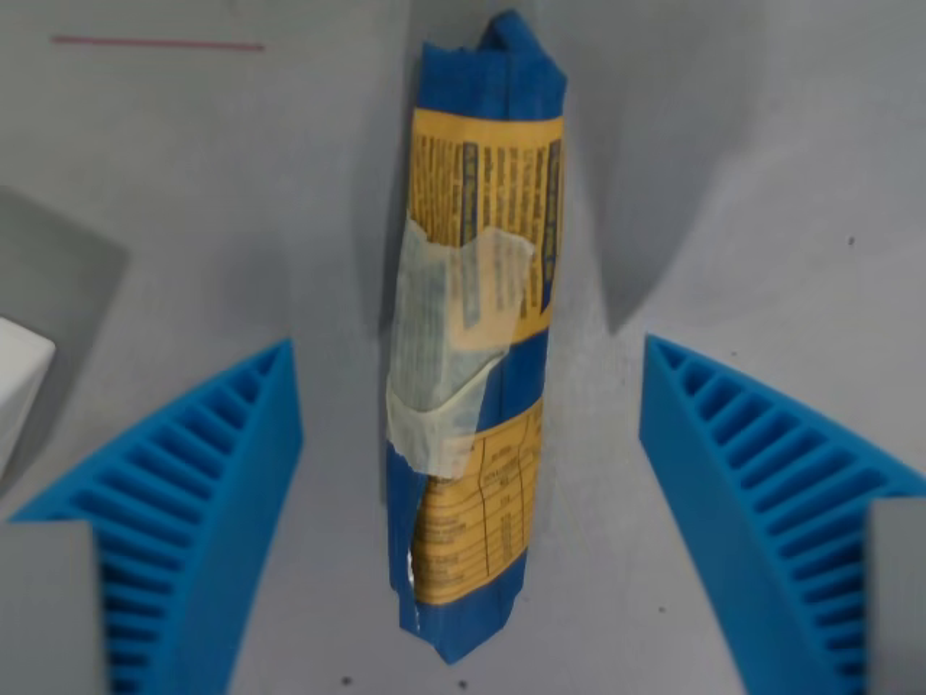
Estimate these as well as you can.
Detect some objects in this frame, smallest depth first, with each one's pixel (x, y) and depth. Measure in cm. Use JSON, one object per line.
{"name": "blue folded wrapper", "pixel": [508, 77], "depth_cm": 16.1}
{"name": "white box", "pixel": [26, 356], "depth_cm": 21.0}

